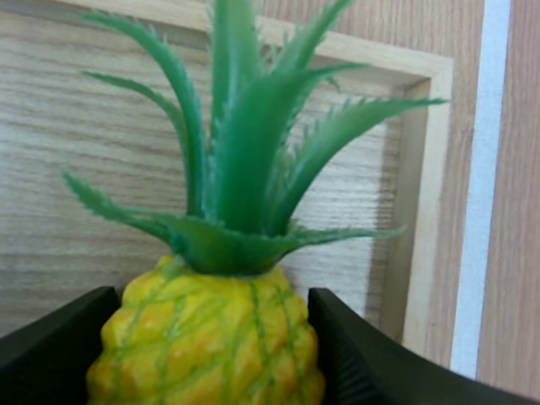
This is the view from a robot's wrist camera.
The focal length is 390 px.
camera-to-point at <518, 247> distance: 16 centimeters
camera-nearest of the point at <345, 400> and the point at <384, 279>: the point at <345, 400>
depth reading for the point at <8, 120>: 12 centimeters
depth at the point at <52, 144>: 12 centimeters
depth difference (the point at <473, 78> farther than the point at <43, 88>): 4 centimeters
